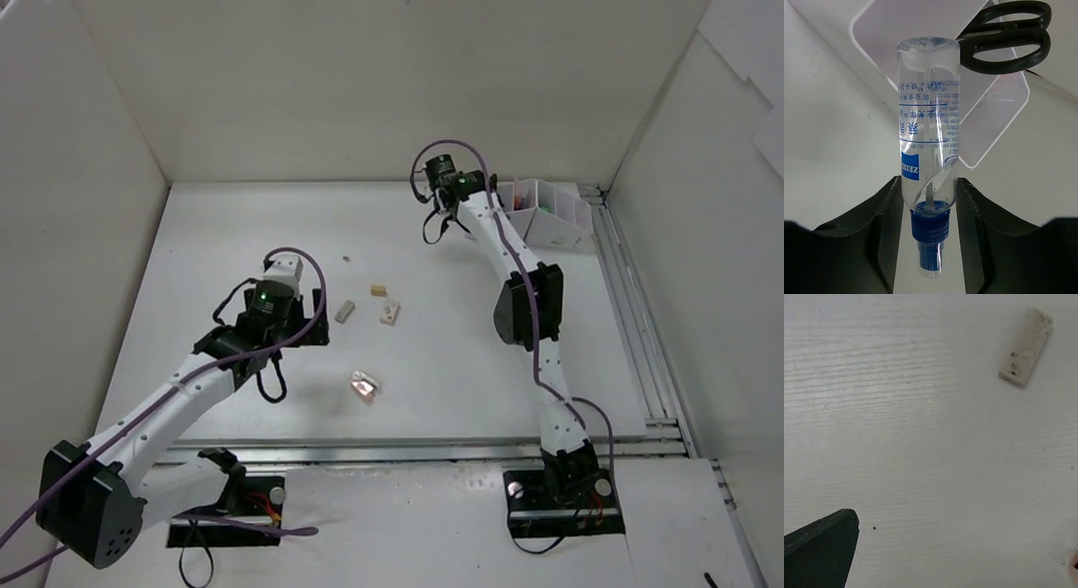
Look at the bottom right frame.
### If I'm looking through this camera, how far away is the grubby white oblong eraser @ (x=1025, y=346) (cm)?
The grubby white oblong eraser @ (x=1025, y=346) sits about 26.7 centimetres away.

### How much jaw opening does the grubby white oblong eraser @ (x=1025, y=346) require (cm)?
Approximately 2.1 centimetres.

